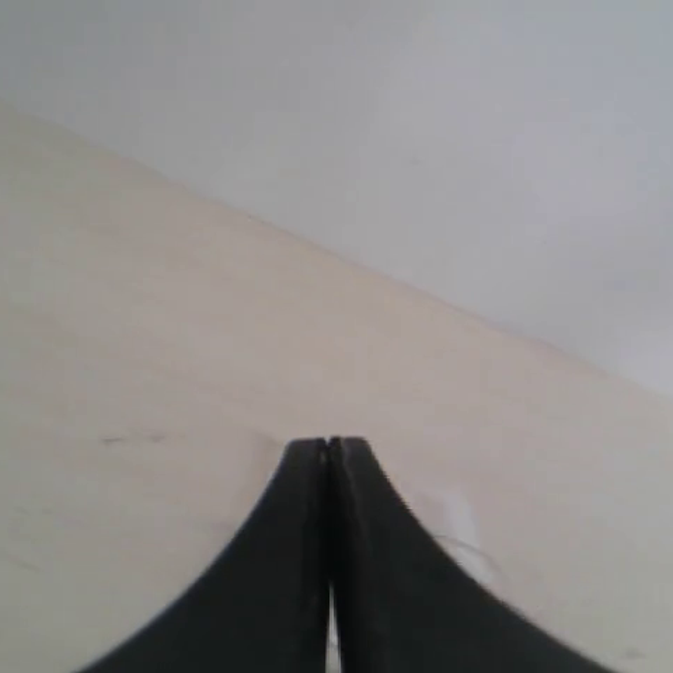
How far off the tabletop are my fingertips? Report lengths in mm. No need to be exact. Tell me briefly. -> The drop is 197 millimetres.
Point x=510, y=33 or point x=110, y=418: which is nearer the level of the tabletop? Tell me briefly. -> Point x=110, y=418 is lower.
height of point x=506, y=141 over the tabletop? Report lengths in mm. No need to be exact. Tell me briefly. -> Its height is 176 millimetres.
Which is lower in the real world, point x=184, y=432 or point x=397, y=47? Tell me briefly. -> Point x=184, y=432 is lower.
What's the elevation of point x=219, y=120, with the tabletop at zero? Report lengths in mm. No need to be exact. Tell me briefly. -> Its height is 78 millimetres.
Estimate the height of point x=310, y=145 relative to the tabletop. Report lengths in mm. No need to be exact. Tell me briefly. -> Its height is 94 millimetres.
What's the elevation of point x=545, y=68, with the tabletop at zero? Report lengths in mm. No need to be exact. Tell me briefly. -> It's 246 millimetres up.
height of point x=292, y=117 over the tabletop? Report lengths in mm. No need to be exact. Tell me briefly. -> Its height is 111 millimetres.
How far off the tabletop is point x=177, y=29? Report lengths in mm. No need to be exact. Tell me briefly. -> It's 138 millimetres up.
